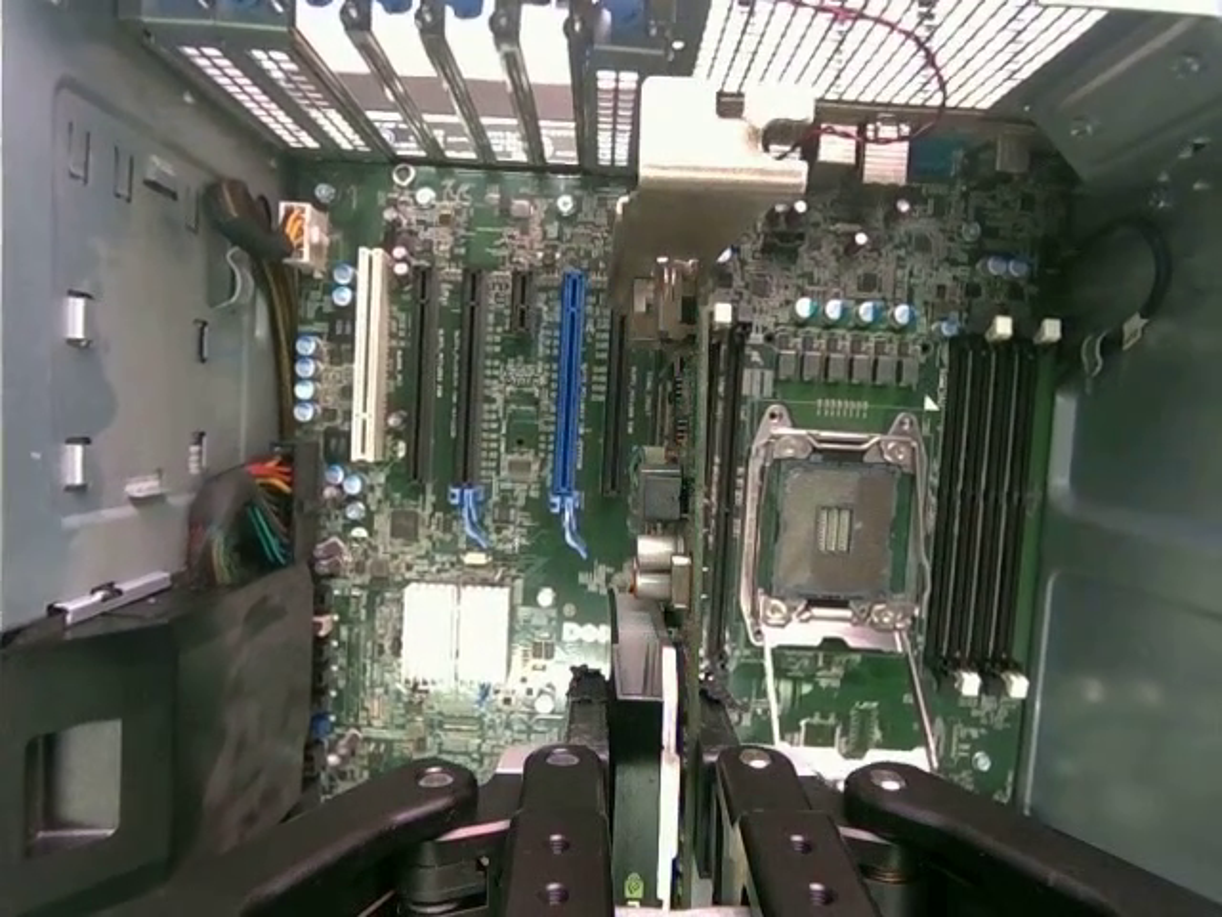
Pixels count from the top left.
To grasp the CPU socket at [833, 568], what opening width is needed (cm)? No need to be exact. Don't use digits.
eight centimetres
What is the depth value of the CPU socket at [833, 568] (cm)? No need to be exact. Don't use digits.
thirty-two centimetres
